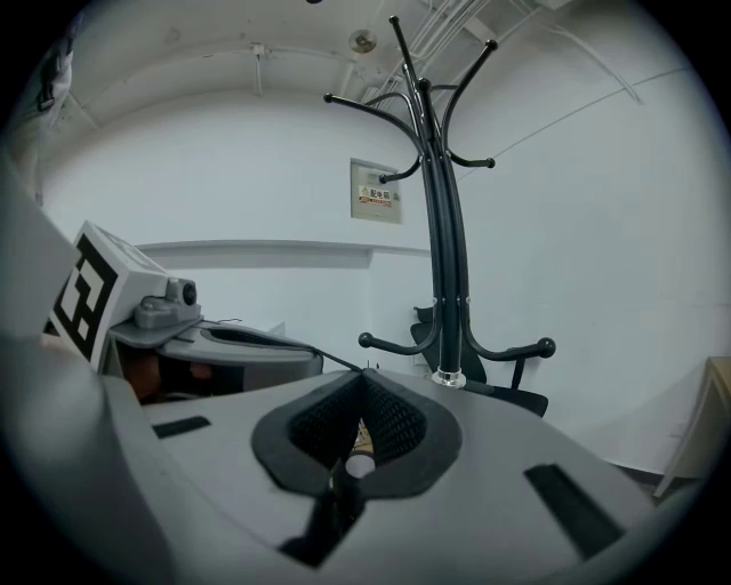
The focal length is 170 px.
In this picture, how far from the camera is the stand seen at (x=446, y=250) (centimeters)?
23.6

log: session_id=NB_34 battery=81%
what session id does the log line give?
the session id in the log is NB_34.

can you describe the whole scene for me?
a wide fisheye view looks out over a grey gripper with black textured fingers in a white-walled room. a tall black coat rack with curved arms stands in front of a dark chair, and a panel with a warning label is set in the wall. on the left there's another grey device with a black and white square marker on it.

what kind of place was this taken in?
it's an indoor room with plain white walls and pipes or conduits running along the ceiling.

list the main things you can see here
black coat rack, grey gripper parts, box with a black and white marker, small camera-like device, wall panel, black chair

